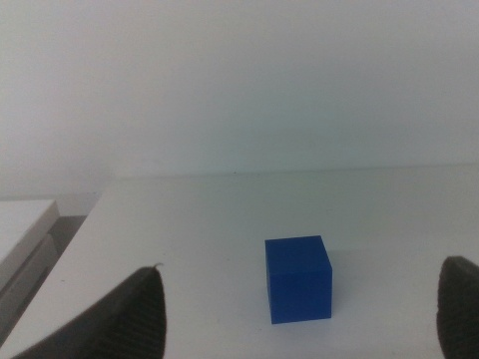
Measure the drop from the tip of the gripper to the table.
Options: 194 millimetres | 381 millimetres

194 millimetres

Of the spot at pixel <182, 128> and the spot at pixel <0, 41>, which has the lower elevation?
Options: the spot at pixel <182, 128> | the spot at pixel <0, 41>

the spot at pixel <182, 128>

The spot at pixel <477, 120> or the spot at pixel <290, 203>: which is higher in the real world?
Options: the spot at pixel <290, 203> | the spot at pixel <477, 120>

the spot at pixel <477, 120>

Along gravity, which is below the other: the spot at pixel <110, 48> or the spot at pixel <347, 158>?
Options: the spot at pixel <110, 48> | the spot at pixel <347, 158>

the spot at pixel <347, 158>

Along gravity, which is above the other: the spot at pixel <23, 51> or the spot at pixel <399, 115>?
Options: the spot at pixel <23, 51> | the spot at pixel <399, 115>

the spot at pixel <23, 51>

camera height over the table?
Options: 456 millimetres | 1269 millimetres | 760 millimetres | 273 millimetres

273 millimetres

